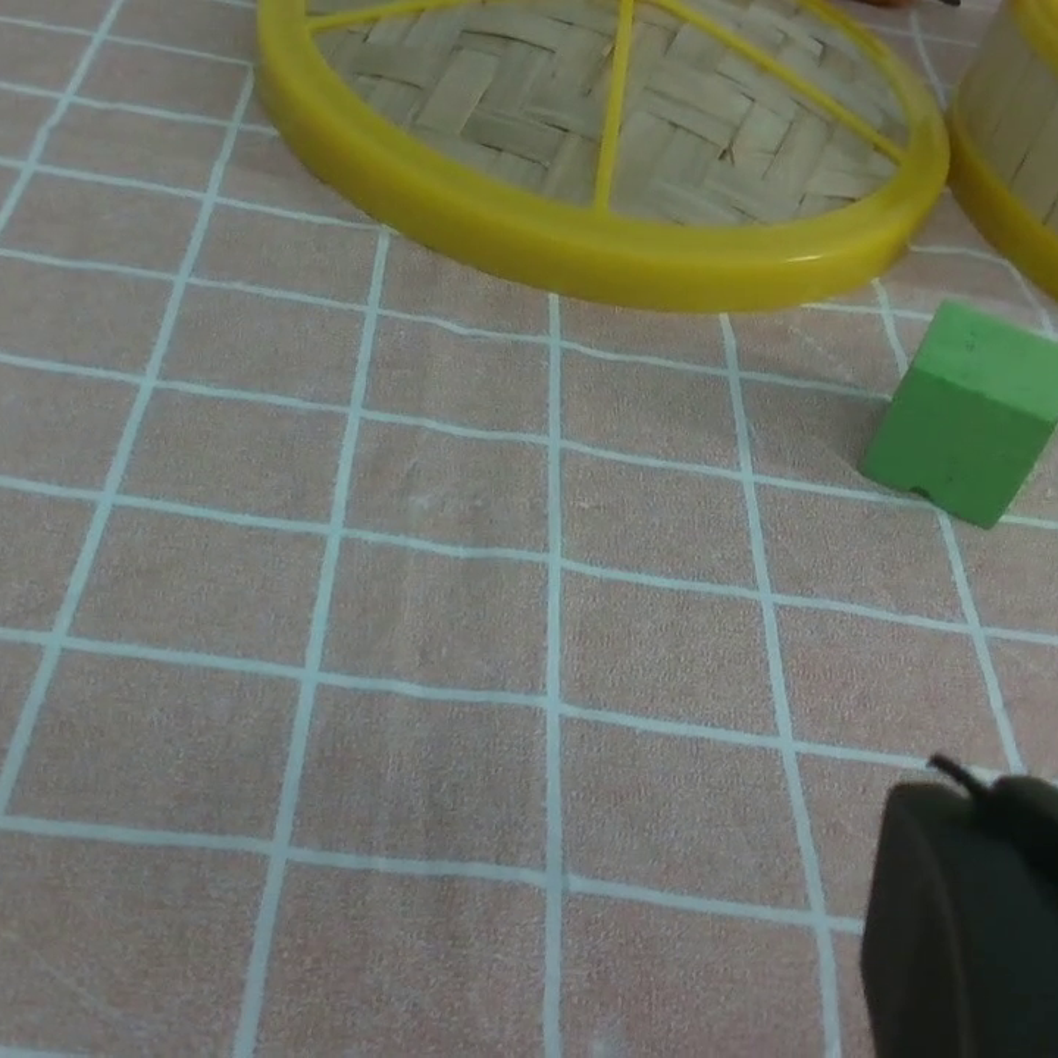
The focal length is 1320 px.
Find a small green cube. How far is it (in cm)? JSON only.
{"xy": [970, 410], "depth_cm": 30.5}
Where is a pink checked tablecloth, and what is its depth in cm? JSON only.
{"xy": [93, 663], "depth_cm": 24.7}
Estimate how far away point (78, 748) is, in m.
0.234
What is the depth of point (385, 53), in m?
0.387
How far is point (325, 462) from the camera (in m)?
0.296
